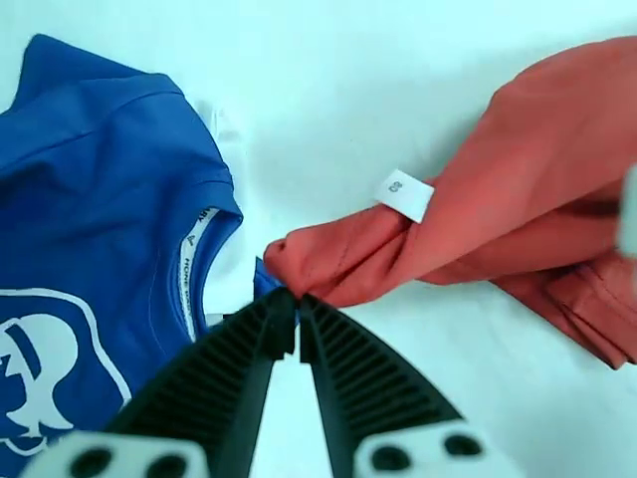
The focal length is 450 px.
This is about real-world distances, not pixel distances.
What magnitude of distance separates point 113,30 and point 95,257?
0.13m

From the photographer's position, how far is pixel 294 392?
248 millimetres

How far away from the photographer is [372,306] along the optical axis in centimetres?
24.2

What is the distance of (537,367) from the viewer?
0.770 feet

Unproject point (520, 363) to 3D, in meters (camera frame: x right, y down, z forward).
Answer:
(0.105, 0.065, 0.235)

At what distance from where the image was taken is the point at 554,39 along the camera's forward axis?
9.03 inches

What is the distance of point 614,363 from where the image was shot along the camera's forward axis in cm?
21.5

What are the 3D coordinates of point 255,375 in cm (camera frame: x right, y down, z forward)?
(-1.4, 3.1, 10.2)

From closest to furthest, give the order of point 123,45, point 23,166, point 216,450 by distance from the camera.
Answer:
point 216,450 < point 23,166 < point 123,45

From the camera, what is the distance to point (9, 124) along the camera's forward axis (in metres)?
0.20

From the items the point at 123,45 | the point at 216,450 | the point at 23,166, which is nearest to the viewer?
the point at 216,450

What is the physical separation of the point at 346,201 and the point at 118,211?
11.5cm

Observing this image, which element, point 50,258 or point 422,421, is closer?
point 422,421

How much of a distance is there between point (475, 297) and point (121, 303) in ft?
0.59

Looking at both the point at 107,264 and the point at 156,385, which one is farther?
the point at 107,264

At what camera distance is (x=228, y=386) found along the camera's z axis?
93mm

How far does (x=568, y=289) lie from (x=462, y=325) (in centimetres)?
5.5

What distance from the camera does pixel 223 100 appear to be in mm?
245

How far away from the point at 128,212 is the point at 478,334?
0.620ft

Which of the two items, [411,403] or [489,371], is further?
[489,371]

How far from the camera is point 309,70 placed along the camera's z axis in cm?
24.0

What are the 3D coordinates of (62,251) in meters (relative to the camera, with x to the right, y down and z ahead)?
(-0.128, 0.006, 0.226)

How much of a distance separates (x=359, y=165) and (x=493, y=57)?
0.09 metres
